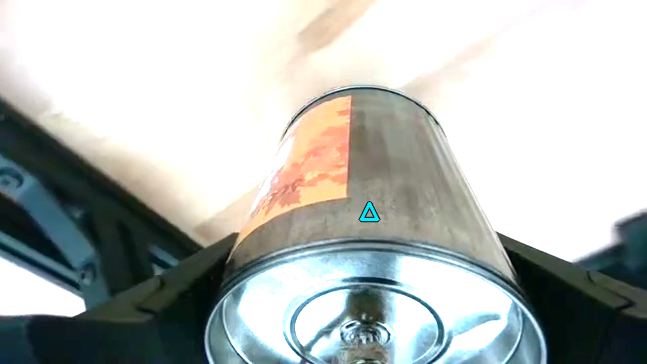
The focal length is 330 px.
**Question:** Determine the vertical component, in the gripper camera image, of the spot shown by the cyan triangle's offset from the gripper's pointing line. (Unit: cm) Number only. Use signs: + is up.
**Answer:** 2.8

